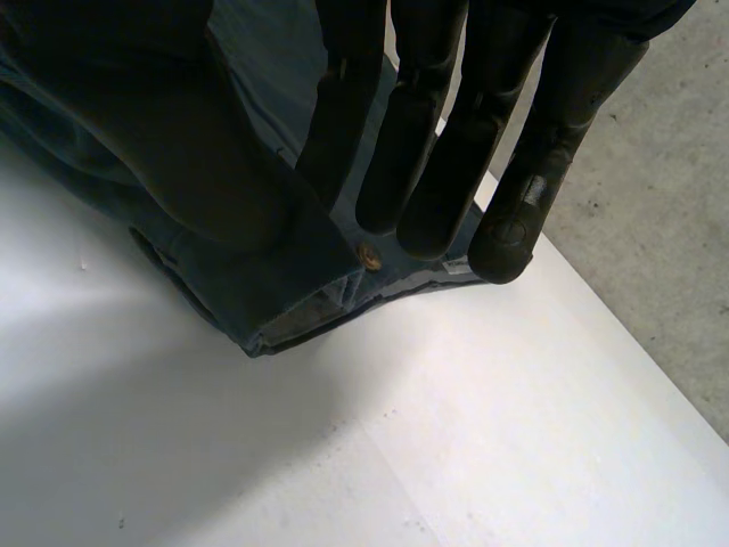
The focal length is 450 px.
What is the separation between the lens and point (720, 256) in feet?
1.805

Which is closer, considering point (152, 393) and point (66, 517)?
point (66, 517)

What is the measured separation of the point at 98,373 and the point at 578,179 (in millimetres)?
638

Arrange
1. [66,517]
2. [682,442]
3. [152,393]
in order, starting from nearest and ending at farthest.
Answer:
[66,517]
[152,393]
[682,442]

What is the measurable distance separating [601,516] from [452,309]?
0.162 m

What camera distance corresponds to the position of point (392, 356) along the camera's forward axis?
25.2 cm

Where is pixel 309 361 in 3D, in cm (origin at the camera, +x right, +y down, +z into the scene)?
(-2.4, 4.3, 21.2)

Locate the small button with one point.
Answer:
(368, 256)

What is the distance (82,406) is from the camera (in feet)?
0.470

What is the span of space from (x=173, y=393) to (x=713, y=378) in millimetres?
674

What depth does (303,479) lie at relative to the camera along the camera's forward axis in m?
0.171

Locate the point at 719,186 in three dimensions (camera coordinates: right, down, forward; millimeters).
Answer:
(436, -101, 540)

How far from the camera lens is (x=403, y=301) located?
29.9 cm

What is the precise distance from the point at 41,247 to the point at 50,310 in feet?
0.090

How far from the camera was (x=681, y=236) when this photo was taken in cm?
56.9

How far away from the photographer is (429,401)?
24.6 centimetres

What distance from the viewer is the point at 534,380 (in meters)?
0.340

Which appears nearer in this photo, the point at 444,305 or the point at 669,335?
the point at 444,305
